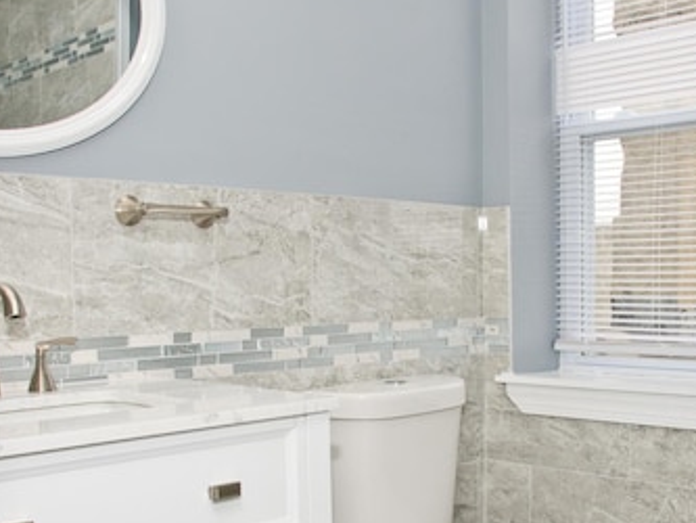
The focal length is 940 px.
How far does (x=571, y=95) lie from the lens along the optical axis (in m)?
2.72

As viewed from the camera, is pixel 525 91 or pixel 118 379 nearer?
pixel 118 379

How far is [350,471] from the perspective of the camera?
6.91 feet

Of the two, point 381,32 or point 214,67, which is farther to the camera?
point 381,32

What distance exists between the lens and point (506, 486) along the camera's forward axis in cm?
256

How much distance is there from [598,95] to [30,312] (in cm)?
168

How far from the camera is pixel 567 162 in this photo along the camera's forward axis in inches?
108

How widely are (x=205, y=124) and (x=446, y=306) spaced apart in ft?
2.88

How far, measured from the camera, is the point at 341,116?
232 cm

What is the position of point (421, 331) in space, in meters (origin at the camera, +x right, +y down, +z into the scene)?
(0.19, 0.18, 2.47)

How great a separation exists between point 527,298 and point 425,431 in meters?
0.61

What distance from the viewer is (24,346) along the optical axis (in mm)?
1686

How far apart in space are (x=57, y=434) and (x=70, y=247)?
0.64 metres

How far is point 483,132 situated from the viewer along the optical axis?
2679 millimetres

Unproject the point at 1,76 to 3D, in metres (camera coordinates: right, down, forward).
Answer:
(-0.63, -0.33, 1.74)

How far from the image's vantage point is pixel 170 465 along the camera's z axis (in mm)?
1346

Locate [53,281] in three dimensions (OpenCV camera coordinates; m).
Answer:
(-0.55, 0.04, 1.75)

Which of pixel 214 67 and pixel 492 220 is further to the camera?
pixel 492 220

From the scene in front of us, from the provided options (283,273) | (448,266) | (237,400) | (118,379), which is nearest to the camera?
(237,400)

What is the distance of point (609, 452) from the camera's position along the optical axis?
2.37 m

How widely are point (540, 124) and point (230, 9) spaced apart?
40.3 inches

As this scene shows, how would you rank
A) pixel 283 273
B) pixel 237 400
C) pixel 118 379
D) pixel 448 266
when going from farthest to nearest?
1. pixel 448 266
2. pixel 283 273
3. pixel 118 379
4. pixel 237 400

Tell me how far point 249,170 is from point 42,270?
548 millimetres
